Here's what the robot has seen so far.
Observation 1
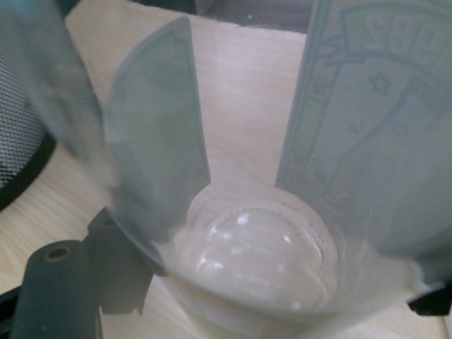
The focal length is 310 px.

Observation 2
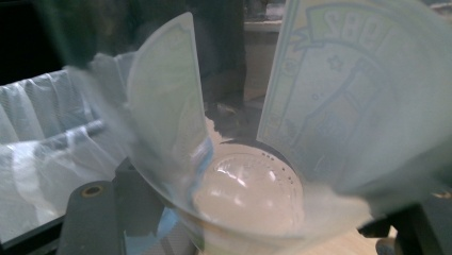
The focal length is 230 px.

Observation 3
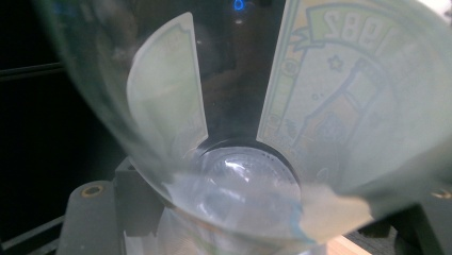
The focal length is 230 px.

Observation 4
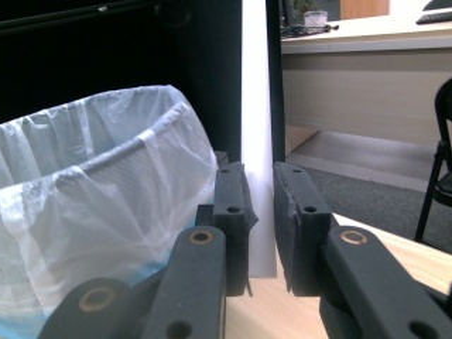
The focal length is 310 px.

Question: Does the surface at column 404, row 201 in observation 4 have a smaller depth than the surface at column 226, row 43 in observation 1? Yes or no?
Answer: no

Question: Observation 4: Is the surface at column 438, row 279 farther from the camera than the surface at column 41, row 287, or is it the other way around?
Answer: the surface at column 438, row 279

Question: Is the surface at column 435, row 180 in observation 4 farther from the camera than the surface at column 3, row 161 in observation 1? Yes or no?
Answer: yes

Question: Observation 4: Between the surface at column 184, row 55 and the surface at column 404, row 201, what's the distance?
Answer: 53.3 inches

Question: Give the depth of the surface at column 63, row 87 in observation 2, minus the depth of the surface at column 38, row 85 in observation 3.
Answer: -23.7 inches

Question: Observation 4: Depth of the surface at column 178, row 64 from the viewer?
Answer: 63.3 inches

